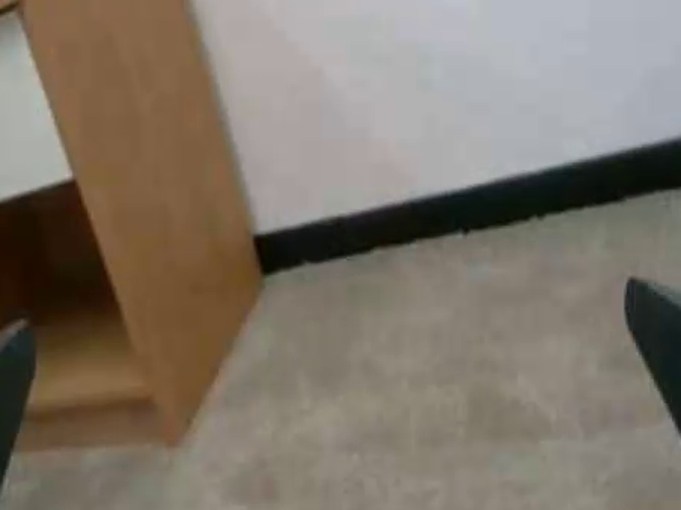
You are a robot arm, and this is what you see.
Quick one: the spot at 472,461 nearer the lens than the spot at 336,118?
Yes.
Give an estimate of the distance between the spot at 472,461 and the spot at 535,361. Answer in metres. Number only.
0.126
Give me the range from the camera to the spot at 535,361. Answer in metres. Number only.
0.795
Estimate the camera's range to the spot at 276,479. Answer in metres. Number only.
0.785
Find how much deeper the spot at 466,250 is than the spot at 311,425 in this image. Answer in metres. Number only.
0.173
Check: the spot at 171,406 nearer than 0.63 m to camera?
No.
